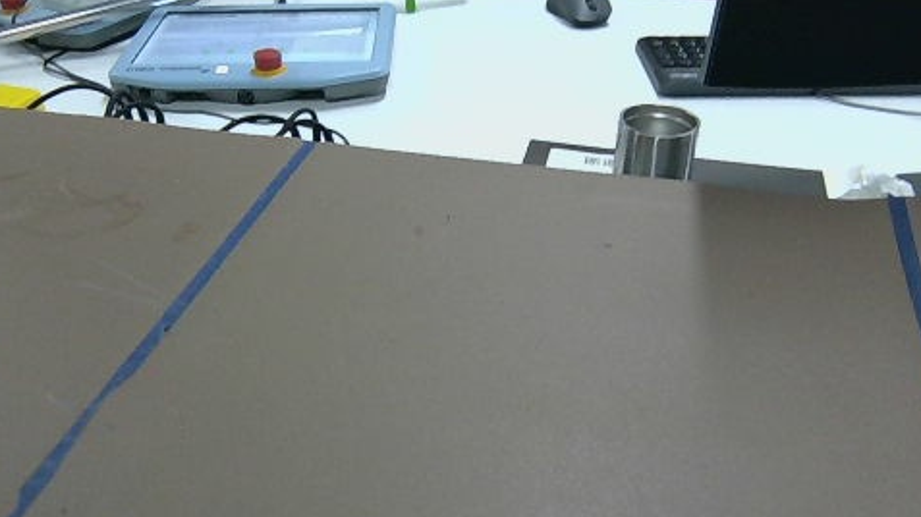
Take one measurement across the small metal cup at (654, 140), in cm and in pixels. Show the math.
Physical span ≈ 5.2 cm
Edges: (618, 136), (693, 145)
Span in pixels = √((693 - 618)² + (145 - 136)²) = 76 px
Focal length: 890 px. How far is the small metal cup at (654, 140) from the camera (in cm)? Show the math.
Depth = focal length · physical span / span in pixels = 890 · 5.2 / 76 = 60.9 cm
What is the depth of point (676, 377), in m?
0.447
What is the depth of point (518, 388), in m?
0.439
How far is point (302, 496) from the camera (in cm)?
38.5
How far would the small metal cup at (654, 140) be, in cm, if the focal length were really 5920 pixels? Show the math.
Depth = focal length · physical span / span in pixels = 5920 · 5.2 / 76 = 405.1 cm
